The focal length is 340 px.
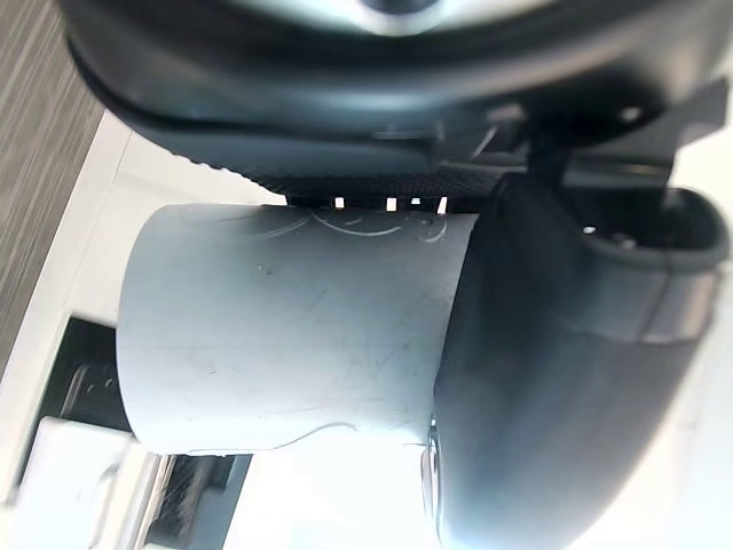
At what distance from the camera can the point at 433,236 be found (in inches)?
3.37

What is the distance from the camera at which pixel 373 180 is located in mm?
74

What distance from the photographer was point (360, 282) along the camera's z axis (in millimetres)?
79

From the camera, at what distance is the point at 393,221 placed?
9.0 centimetres

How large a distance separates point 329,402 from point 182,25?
0.227 ft

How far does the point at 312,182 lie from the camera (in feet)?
0.256

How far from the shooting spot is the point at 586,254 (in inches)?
1.55

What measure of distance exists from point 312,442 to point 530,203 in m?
0.070

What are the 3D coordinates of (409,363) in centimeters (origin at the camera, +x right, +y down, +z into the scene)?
(0.6, 1.6, 7.7)

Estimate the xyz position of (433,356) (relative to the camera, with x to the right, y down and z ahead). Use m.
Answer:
(0.012, 0.015, 0.076)

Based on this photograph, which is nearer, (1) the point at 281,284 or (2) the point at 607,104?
(2) the point at 607,104

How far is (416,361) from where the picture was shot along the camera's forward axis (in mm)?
77

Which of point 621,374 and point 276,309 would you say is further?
point 276,309

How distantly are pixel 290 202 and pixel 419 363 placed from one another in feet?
0.185

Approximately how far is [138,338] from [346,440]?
0.053 metres

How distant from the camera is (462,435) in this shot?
6.3cm

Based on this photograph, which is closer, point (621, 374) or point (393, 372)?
point (621, 374)

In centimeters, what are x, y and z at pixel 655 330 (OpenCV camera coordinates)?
(3.2, 0.5, 4.0)

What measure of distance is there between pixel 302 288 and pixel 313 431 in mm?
34

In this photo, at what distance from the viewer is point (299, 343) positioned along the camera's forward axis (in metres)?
0.077

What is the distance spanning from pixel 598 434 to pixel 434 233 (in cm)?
5.5
